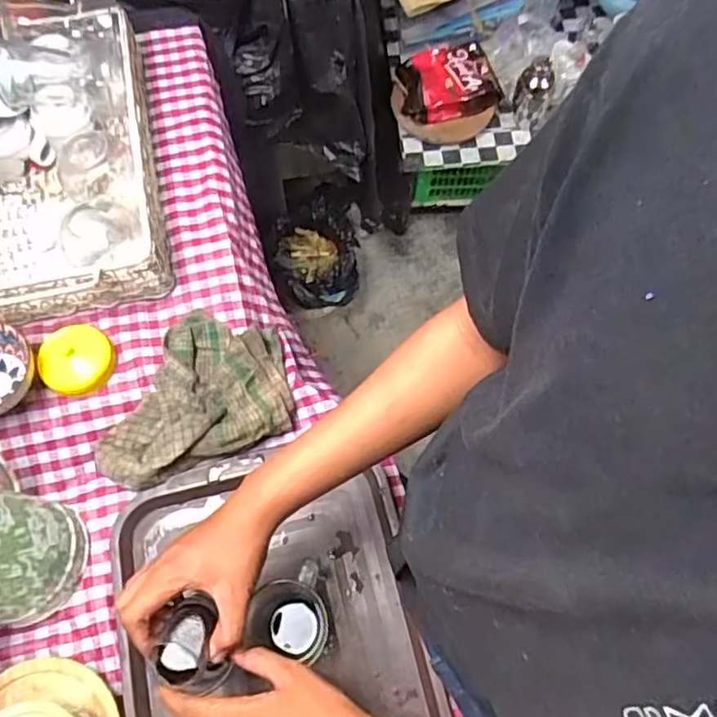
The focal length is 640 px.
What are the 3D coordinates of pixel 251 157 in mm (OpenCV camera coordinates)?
(-216, -405, 1286)

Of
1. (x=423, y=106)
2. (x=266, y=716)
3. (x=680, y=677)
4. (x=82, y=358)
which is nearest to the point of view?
(x=680, y=677)

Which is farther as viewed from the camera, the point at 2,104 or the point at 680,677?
the point at 2,104

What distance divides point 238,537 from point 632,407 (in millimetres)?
347

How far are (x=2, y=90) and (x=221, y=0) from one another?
38.6 cm

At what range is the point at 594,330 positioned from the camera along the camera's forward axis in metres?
0.270

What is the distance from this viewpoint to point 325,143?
1.292 m

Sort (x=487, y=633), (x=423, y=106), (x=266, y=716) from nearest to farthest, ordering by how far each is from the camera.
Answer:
(x=487, y=633)
(x=266, y=716)
(x=423, y=106)

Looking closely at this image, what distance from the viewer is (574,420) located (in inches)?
11.03

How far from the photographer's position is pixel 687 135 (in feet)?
0.765

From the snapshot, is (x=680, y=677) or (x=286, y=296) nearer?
(x=680, y=677)

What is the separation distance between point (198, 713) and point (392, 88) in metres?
1.295

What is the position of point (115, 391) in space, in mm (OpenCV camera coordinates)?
(-280, 38, 737)

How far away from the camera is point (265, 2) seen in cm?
106.0

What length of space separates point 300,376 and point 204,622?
35.0 centimetres

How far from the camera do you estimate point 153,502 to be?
0.707 metres

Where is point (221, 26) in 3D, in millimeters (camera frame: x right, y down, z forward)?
(-220, -535, 1029)

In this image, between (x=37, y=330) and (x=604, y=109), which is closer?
(x=604, y=109)

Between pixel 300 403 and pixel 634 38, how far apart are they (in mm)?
565

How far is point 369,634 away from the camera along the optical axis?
2.187 ft

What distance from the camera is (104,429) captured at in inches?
28.81

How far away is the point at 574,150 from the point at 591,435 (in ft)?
0.409

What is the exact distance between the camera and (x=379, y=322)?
1630mm
